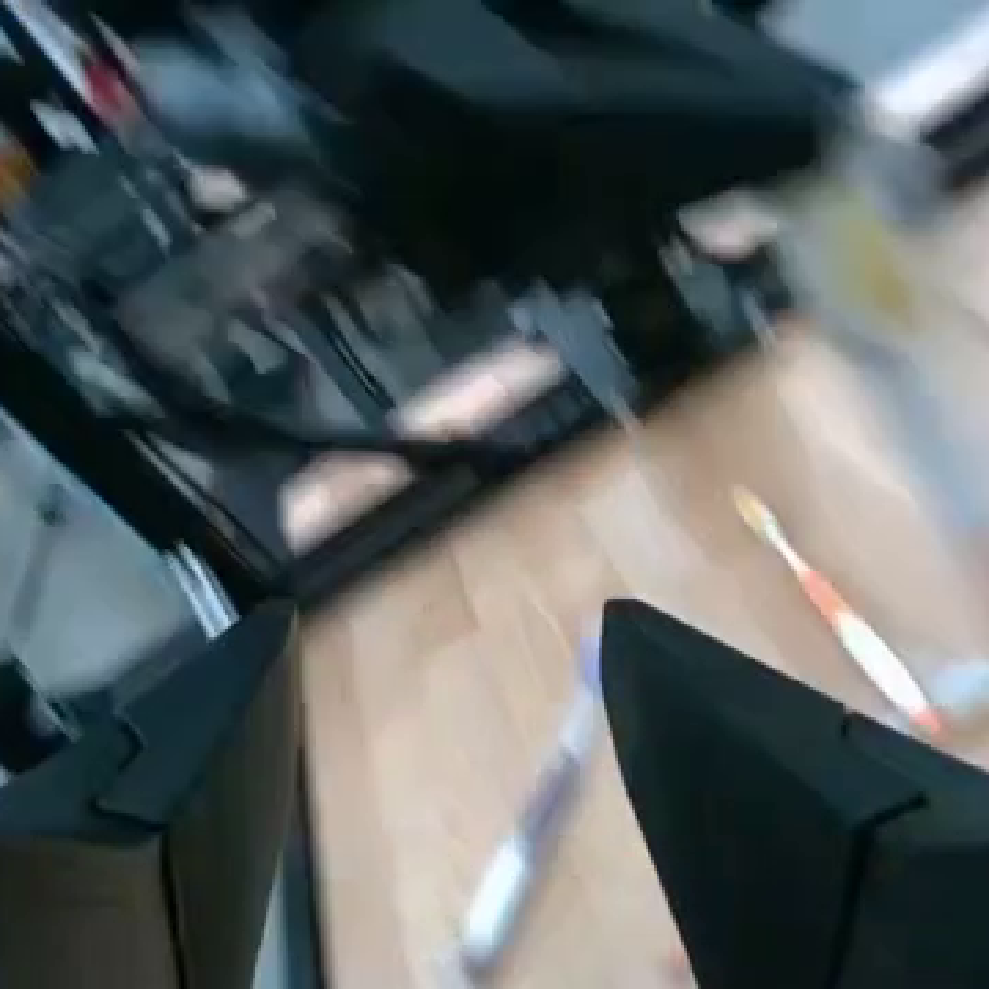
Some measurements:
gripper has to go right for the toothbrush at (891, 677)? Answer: Yes
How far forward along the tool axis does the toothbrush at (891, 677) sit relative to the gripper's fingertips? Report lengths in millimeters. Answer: About 239 mm.
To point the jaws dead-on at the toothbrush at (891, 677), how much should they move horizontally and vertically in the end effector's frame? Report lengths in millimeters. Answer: Right: 213 mm, down: 158 mm.
